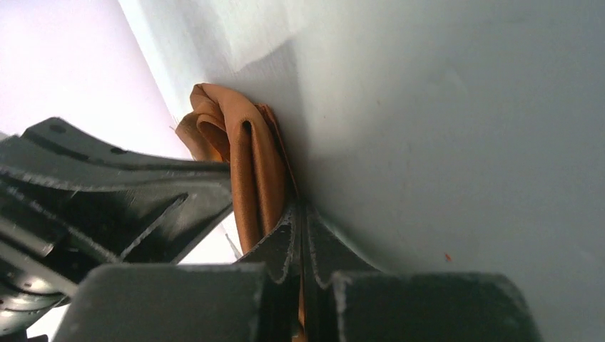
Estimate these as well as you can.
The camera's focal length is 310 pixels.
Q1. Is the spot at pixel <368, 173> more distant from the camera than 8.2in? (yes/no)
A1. No.

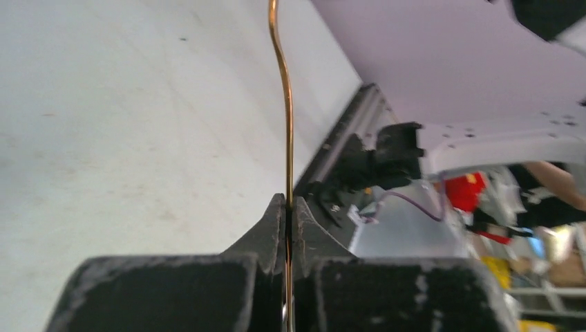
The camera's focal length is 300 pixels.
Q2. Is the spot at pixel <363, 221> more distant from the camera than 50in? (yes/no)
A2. No.

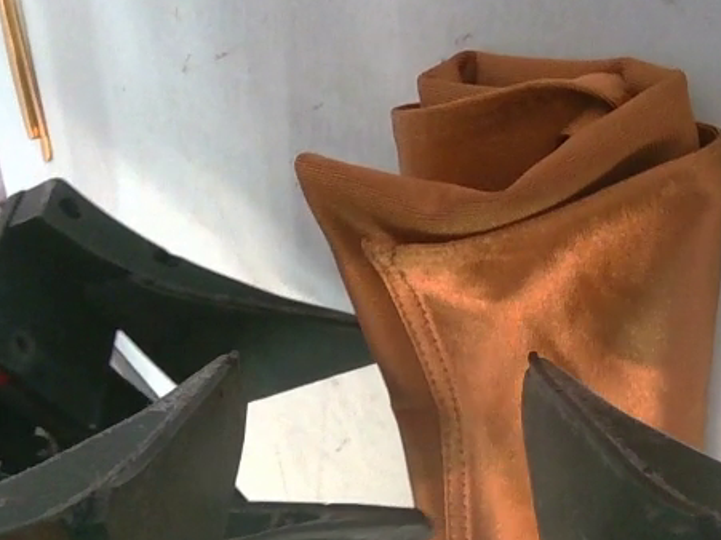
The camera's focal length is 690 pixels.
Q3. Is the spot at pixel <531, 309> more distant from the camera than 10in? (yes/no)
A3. No.

